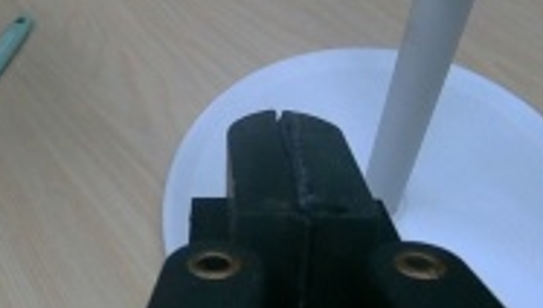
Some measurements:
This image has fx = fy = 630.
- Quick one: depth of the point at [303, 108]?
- 34.5 cm
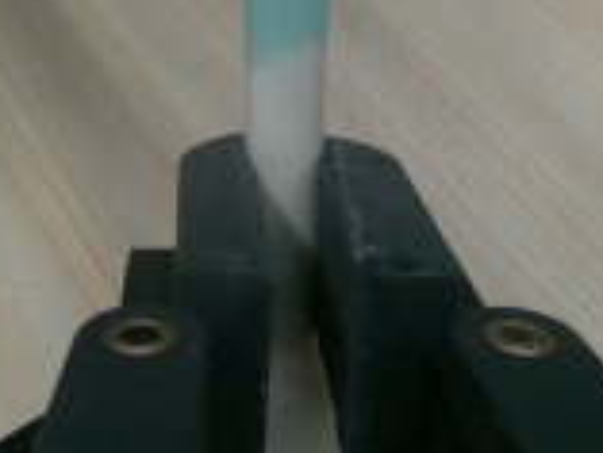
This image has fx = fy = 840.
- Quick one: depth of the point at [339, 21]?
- 16.6 cm
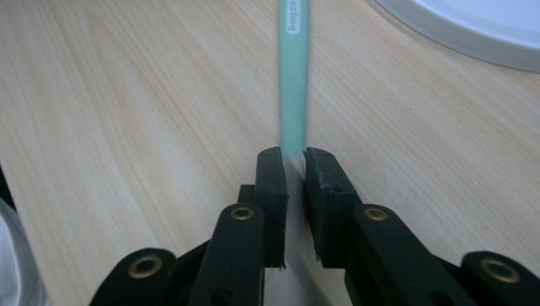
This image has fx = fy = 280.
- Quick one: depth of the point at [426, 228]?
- 10.6 cm
